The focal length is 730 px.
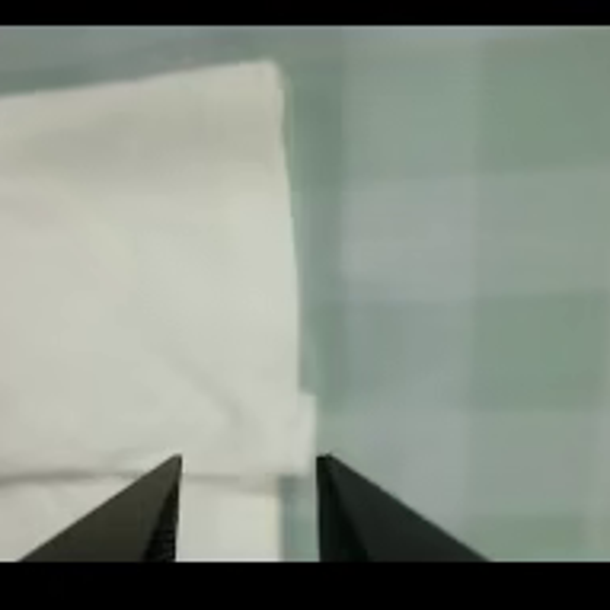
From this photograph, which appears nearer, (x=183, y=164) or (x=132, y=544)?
(x=132, y=544)

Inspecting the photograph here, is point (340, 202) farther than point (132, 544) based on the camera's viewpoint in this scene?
Yes

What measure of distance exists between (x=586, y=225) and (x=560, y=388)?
0.052 metres

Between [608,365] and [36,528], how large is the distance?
210mm

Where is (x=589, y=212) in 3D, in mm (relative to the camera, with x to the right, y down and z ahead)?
(85, -28, 229)

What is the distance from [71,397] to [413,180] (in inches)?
5.47

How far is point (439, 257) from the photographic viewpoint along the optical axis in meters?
0.236

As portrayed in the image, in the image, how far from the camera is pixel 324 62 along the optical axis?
8.99 inches

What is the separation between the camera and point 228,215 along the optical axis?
0.240 meters

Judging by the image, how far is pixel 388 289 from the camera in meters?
0.240

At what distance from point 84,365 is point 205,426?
0.048 metres

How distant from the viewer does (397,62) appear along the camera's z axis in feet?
0.742

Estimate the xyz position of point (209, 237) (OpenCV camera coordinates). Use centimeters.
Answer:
(-3.2, -2.2, 24.1)

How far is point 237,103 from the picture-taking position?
0.233 meters

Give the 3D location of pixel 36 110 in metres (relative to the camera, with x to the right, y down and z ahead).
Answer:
(-0.089, -0.065, 0.238)

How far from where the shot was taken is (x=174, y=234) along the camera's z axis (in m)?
0.242

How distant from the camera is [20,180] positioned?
0.798ft

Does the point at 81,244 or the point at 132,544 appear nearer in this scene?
the point at 132,544

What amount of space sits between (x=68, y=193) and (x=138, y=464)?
0.099 meters

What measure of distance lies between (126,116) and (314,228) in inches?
2.81

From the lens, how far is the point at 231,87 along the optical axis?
0.763ft
